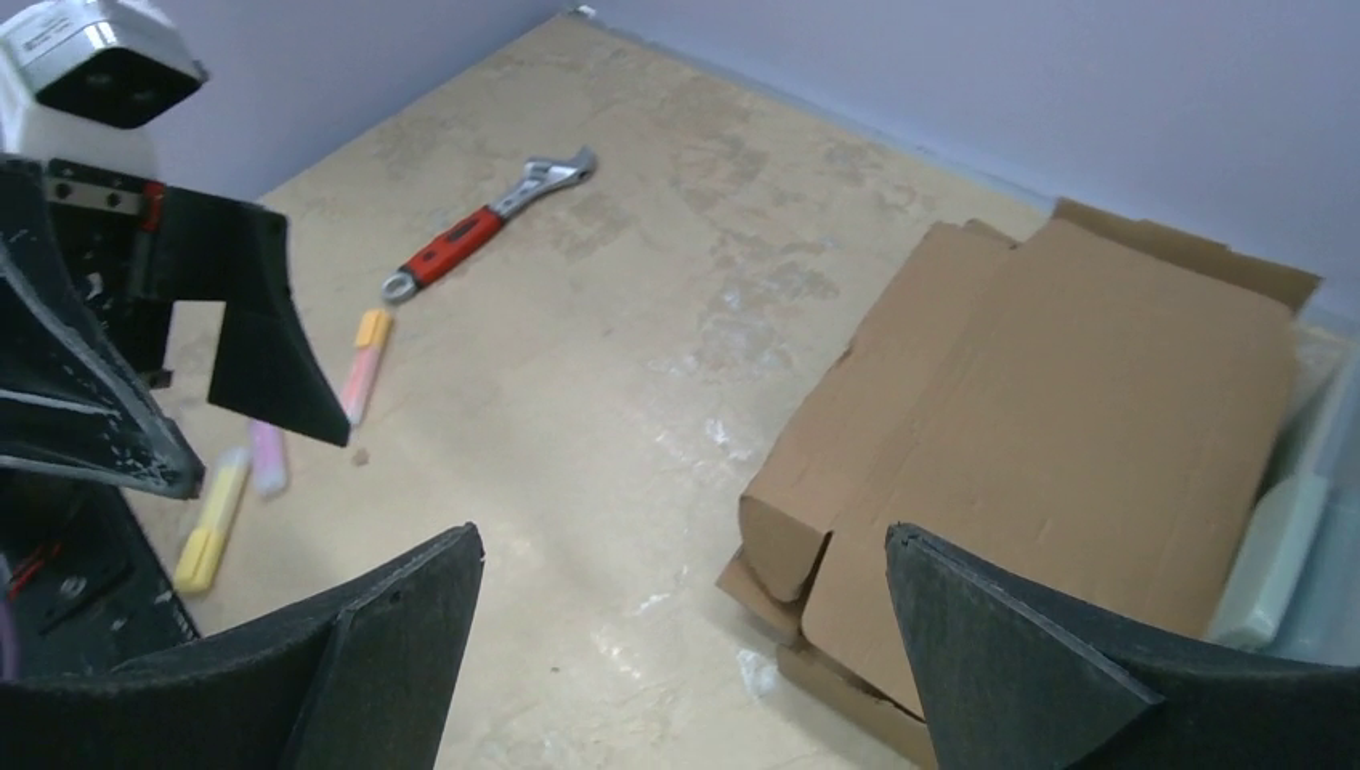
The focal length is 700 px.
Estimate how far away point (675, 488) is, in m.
0.500
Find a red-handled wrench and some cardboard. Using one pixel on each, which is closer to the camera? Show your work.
Red-handled wrench: pixel (550, 175), depth ≈ 70.6 cm
Cardboard: pixel (1041, 416), depth ≈ 41.6 cm
Compare the depths: 41.6 < 70.6
Closer to the camera: cardboard
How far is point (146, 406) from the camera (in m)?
0.235
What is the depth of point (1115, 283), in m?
0.465
